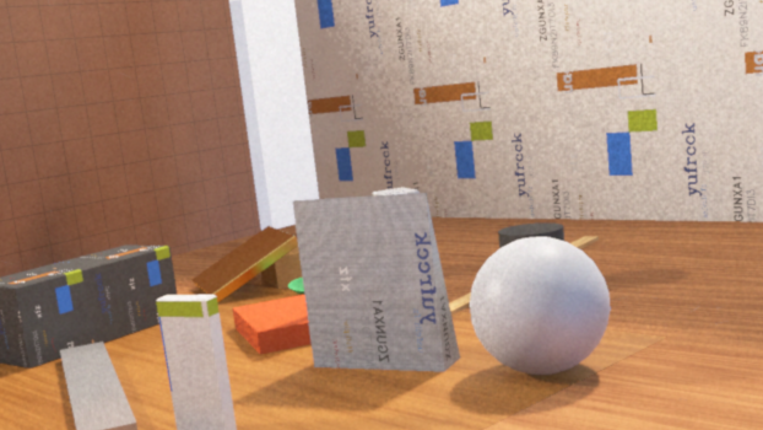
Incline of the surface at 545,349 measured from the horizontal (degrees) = 66°
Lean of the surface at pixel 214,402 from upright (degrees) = 0°
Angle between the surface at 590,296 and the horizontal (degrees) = 76°
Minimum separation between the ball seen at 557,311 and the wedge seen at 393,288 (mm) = 18 millimetres
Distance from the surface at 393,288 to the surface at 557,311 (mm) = 99 millimetres
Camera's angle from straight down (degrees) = 82°
